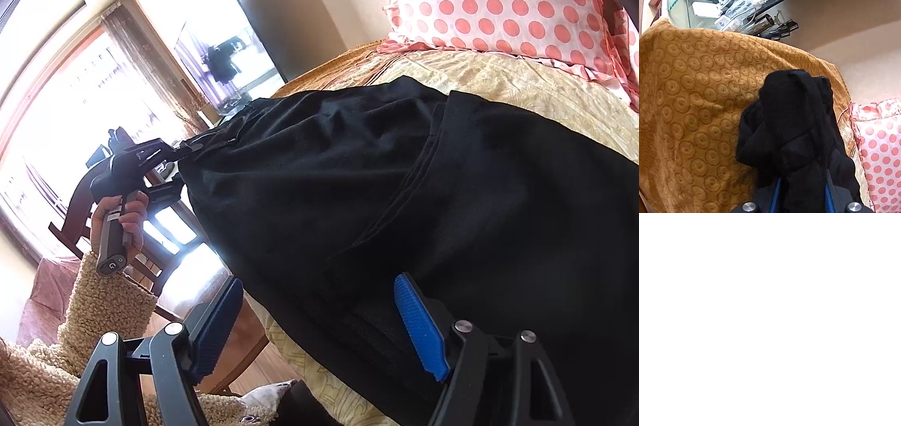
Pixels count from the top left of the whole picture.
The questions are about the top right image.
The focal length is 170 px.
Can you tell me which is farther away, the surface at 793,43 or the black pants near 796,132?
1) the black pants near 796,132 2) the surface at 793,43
2
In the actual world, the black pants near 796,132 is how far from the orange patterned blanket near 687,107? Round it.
3 inches
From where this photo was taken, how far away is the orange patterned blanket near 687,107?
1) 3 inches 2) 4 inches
2
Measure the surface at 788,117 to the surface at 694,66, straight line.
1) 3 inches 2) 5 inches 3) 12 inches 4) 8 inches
1
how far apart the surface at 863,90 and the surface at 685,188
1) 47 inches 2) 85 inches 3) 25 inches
3
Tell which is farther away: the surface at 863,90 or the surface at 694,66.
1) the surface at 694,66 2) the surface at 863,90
2
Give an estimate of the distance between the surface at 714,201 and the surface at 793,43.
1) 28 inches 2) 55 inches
1
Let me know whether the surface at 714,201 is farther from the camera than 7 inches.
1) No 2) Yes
1
